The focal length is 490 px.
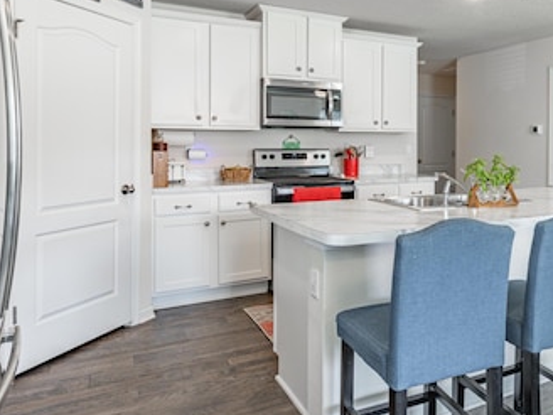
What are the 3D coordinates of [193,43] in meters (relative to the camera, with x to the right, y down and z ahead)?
(-0.64, -1.31, 3.97)

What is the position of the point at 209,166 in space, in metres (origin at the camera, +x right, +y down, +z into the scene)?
(-0.55, -0.38, 4.49)

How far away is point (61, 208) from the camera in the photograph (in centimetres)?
307

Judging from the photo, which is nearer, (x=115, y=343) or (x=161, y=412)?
(x=161, y=412)

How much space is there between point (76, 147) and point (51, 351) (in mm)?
1122

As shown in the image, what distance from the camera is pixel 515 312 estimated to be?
1809 mm

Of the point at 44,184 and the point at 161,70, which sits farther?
the point at 161,70

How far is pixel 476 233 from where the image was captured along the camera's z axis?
147cm

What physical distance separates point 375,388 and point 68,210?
200 centimetres

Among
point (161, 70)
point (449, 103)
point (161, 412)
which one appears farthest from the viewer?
point (449, 103)

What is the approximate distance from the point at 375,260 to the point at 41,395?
1782 millimetres

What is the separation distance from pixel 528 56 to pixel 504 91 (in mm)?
514

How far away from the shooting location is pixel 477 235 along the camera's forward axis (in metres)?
1.47

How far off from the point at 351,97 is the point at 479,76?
7.19 ft

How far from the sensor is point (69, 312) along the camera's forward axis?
10.5 feet

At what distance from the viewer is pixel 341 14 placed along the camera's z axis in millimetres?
4148

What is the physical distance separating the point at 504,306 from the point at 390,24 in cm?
356

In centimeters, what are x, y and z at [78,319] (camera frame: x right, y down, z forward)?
(-109, 62, 325)

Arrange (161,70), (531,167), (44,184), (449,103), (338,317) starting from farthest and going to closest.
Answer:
(449,103) > (531,167) > (161,70) > (44,184) > (338,317)

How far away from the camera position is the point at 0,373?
147 cm

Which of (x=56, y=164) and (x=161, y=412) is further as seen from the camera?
(x=56, y=164)

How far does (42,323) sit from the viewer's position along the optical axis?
10.0 ft

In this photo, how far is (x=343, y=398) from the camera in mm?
1874
